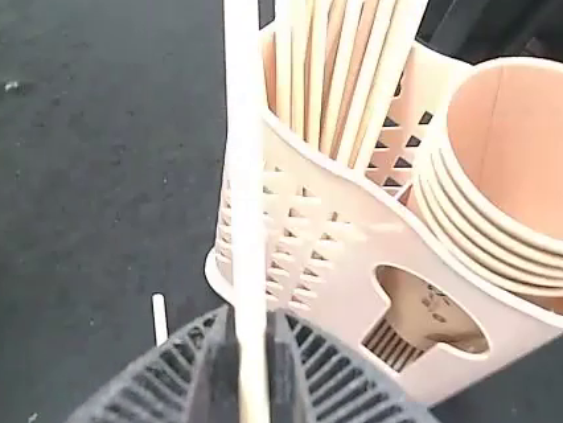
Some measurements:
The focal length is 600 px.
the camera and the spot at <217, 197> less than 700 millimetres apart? yes
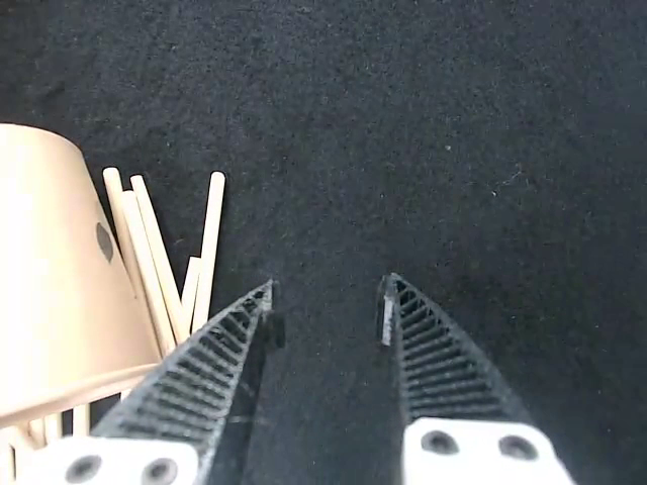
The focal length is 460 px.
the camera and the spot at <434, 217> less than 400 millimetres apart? yes
